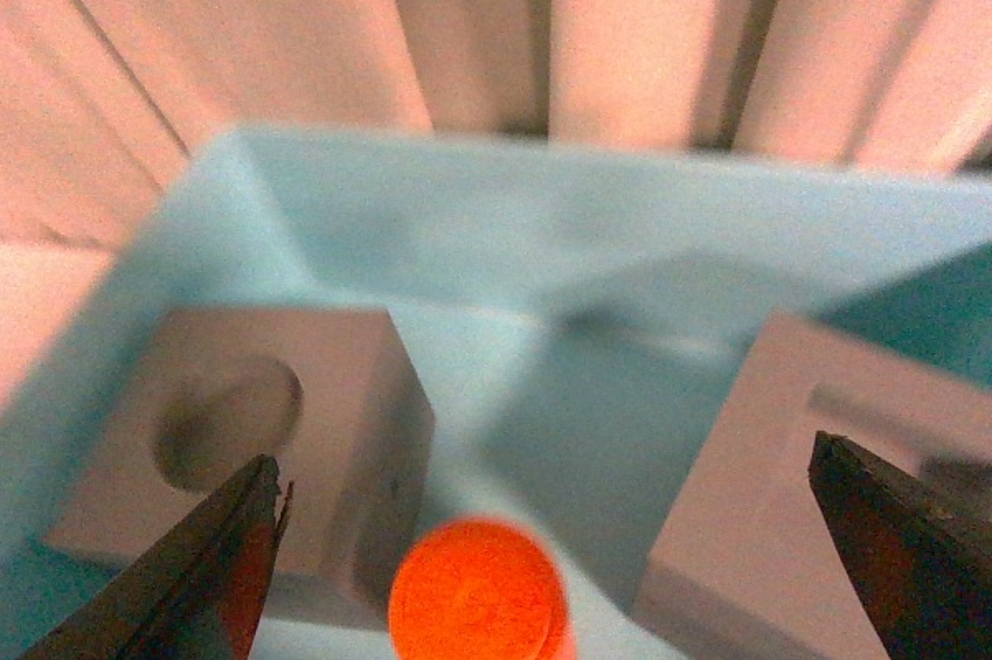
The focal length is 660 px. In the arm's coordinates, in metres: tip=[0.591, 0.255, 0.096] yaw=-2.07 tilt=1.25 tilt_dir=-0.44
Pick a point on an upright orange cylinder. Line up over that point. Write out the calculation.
Upright orange cylinder: at (481, 611)
Going straight down, the gripper lands at: (544, 612)
Offset right in the picture ≈ -0.015 m
Offset up in the picture ≈ 0.001 m
Picture right, in the arm's axes = (cos(yaw), sin(yaw)) = (cos(-2.07), sin(-2.07)) = (-0.479, -0.878)
Picture up, in the arm's axes = (-sin(yaw), cos(yaw)) = (0.878, -0.479)
Move = offset right · picture right + offset up · picture up = -0.015 · (-0.479, -0.878) + 0.001 · (0.878, -0.479) = (0.008, 0.013) m
New position = tip + move = (0.591, 0.255) + (0.008, 0.013) = (0.599, 0.268) m
Length of the move = √(0.008² + 0.013²) = 0.015 m
Already lined up (within 0.02 m)? 0.015 < 0.02, so yes
